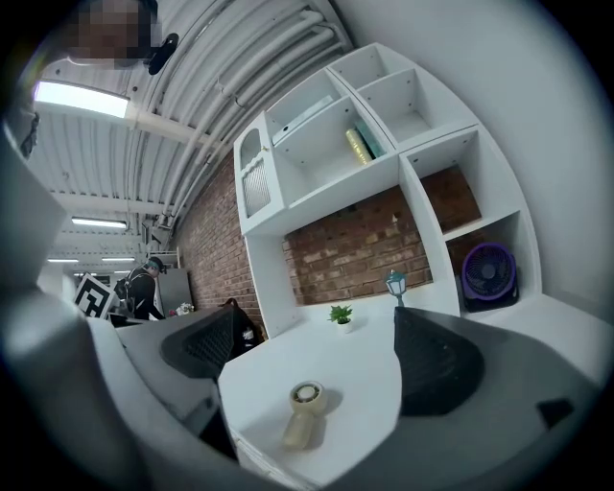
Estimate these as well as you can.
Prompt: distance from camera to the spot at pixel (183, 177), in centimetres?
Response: 173 centimetres

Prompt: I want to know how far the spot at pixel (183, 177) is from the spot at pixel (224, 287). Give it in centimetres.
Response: 179 centimetres

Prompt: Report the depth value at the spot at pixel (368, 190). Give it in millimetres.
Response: 544 millimetres

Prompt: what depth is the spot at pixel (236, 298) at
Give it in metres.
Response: 1.32 metres

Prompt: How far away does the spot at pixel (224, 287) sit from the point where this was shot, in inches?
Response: 58 inches

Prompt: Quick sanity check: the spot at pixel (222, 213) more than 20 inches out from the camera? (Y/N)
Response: Y

